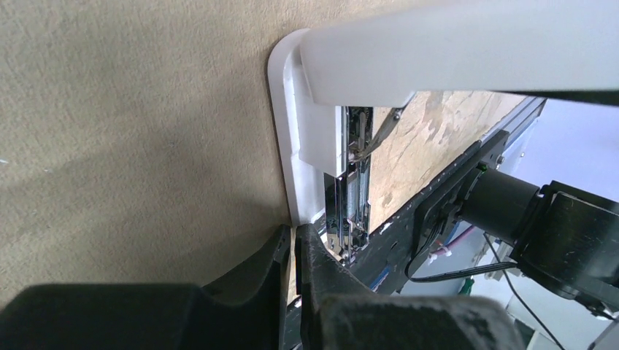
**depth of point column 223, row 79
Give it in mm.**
Approx. 95 mm.

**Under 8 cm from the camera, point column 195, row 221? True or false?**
False.

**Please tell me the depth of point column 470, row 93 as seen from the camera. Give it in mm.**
Approx. 260 mm.

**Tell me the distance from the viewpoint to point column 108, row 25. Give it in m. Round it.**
Approx. 0.07 m.

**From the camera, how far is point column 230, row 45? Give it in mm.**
Approx. 92 mm.

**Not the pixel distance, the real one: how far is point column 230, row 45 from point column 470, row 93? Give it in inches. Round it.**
Approx. 9 in.

